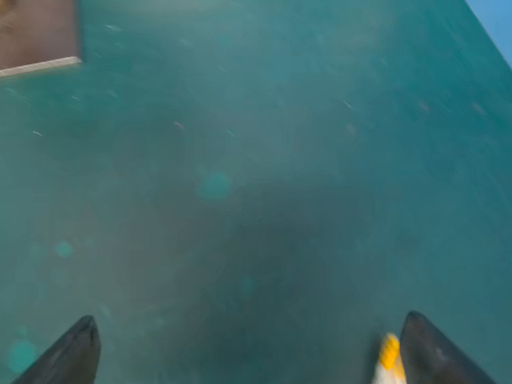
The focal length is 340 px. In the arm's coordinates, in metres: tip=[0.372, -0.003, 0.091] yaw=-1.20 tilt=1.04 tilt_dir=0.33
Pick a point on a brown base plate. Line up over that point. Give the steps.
Brown base plate: pixel (31, 15)
Spot straight below the gripper: (232, 363)
Offset right in the picture ~ -0.164 m
Offset up in the picture ~ 0.219 m
Picture right, in the arm's axes = (cos(yaw), sin(yaw)) = (cos(-1.20), sin(-1.20)) = (0.362, -0.932)
Picture up, in the arm's axes = (-sin(yaw), cos(yaw)) = (0.932, 0.362)
Move = offset right * picture right + offset up * picture up = -0.164 * (0.362, -0.932) + 0.219 * (0.932, 0.362) = (0.145, 0.232) m
New position = tip + move = (0.372, -0.003) + (0.145, 0.232) = (0.517, 0.229) m
Distance to move = sqrt(0.145**2 + 0.232**2) = 0.274 m
Lined up already (within 0.02 m)? 0.274 >= 0.02, so no
